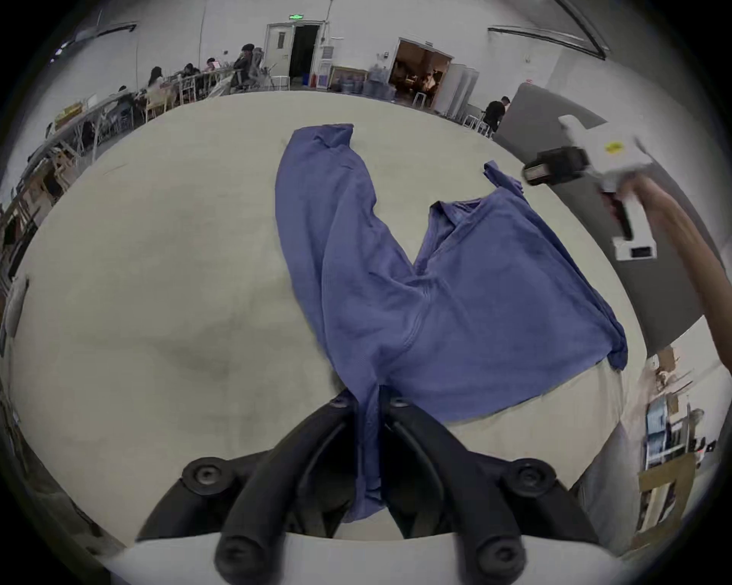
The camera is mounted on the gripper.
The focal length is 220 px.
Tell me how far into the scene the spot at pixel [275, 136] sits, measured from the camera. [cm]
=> I'd estimate 27.9 centimetres.
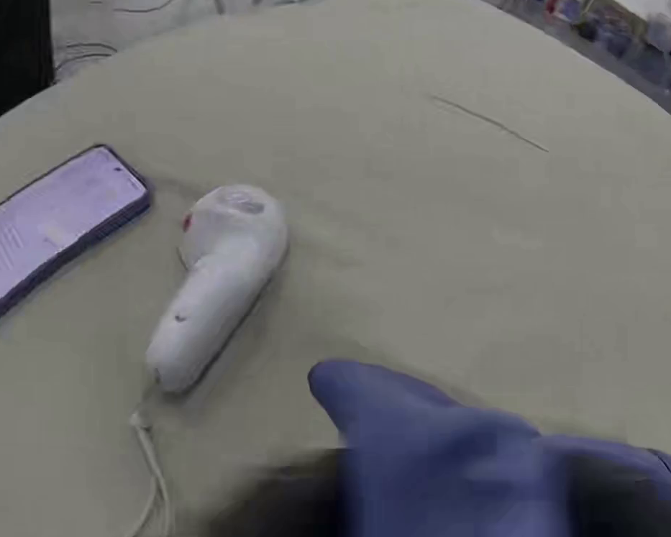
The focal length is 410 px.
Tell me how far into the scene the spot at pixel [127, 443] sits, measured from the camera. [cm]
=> I'd estimate 17.7 centimetres.
